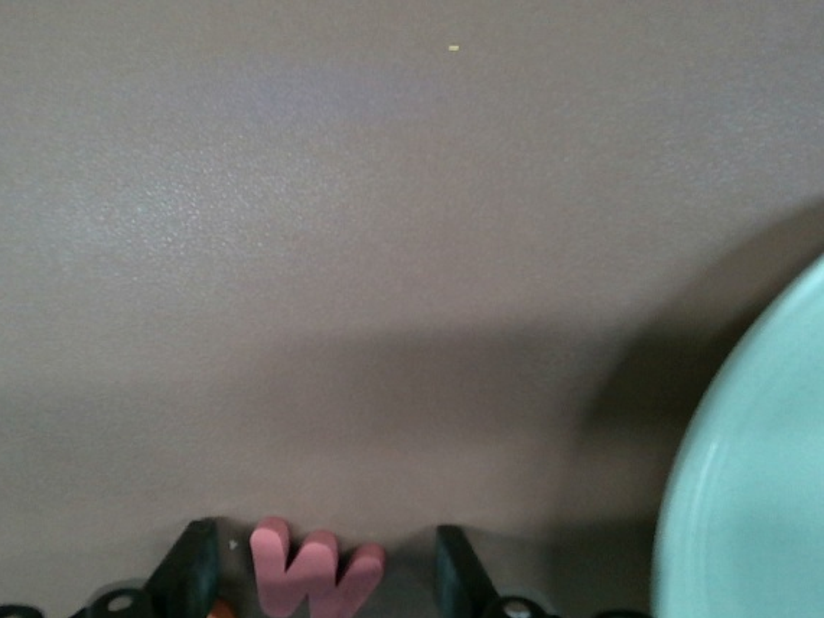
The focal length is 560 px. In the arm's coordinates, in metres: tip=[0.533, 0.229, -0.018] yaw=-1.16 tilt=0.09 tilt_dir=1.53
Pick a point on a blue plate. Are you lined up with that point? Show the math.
Blue plate: pixel (739, 555)
Spot straight below the gripper: (329, 552)
Gap right in the picture ≈ 0.105 m
Gap up in the picture ≈ 0.010 m
Picture right, in the arm's axes = (cos(yaw), sin(yaw)) = (cos(-1.16), sin(-1.16)) = (0.399, -0.917)
Picture up, in the arm's axes = (-sin(yaw), cos(yaw)) = (0.917, 0.399)
Move = gap right · picture right + gap up · picture up = 0.105 · (0.399, -0.917) + 0.010 · (0.917, 0.399) = (0.051, -0.092) m
Target = tip + move = (0.533, 0.229) + (0.051, -0.092) = (0.584, 0.137) m
Distance to move = √(0.051² + (-0.092)²) = 0.105 m
Lined up (within 0.02 m)? 0.105 ≥ 0.02, so no
